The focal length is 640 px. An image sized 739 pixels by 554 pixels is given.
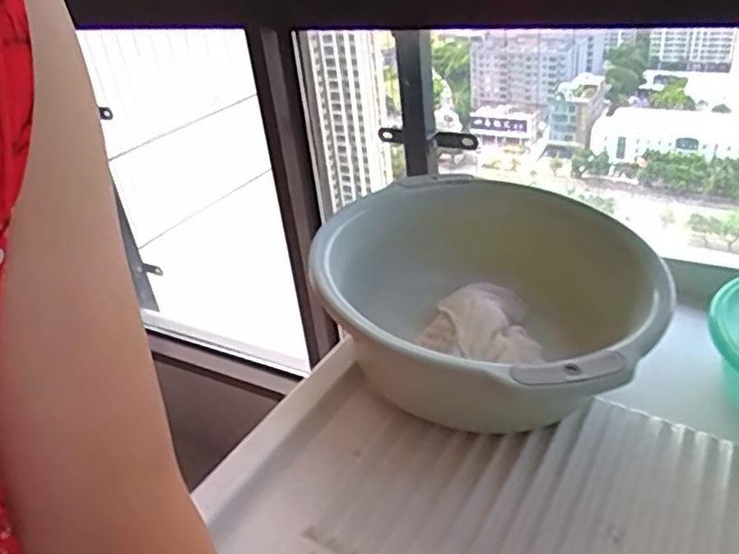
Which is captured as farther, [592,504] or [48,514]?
[592,504]

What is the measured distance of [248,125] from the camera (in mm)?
1323

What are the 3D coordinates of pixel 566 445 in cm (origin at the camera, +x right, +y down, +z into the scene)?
(17.0, 14.5, 55.3)

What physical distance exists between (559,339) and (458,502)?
0.227 metres

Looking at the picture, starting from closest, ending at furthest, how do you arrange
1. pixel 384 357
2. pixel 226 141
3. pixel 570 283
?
pixel 384 357
pixel 570 283
pixel 226 141

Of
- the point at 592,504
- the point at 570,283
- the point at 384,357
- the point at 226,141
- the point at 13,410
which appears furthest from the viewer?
the point at 226,141

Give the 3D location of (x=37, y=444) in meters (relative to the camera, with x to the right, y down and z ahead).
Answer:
(-0.122, 0.061, 0.235)

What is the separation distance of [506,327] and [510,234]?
0.169 meters

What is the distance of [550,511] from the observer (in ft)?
1.651

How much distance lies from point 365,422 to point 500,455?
119 mm

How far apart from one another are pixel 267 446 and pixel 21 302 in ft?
1.190

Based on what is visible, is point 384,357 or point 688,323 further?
point 688,323

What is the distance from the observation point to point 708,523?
1.638 ft

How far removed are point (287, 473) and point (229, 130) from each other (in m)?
0.947

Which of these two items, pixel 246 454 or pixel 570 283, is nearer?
pixel 246 454

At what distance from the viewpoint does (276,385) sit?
4.409ft

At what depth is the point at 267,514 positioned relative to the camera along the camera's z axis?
50.9 centimetres

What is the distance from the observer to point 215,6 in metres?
0.919

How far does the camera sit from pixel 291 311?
4.392 ft

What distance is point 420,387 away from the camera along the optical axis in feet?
1.872

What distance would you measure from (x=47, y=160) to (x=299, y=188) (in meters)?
0.835

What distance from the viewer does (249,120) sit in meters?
1.316

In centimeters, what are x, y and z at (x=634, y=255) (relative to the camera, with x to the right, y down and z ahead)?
(24.8, -2.0, 60.1)
